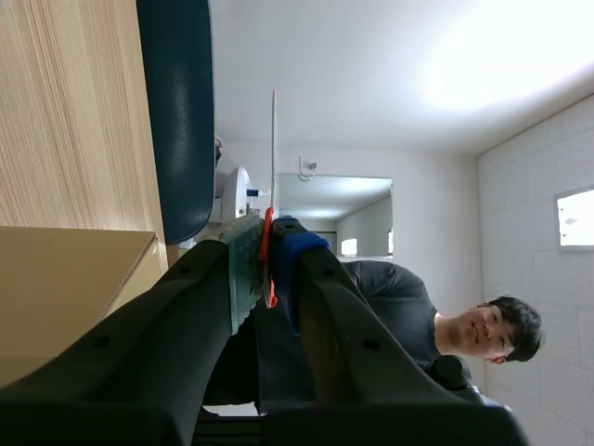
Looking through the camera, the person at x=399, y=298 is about one hundred fifteen centimetres away.
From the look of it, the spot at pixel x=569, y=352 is one hundred ninety-one centimetres from the camera.
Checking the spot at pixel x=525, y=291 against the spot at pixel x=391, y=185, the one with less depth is the spot at pixel x=525, y=291.
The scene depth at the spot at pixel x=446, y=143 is two hundred fifty-six centimetres.
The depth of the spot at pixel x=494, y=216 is two hundred fifty-five centimetres.
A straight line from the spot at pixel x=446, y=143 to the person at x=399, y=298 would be one hundred seventy-seven centimetres long.
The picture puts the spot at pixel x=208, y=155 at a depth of sixty-two centimetres.
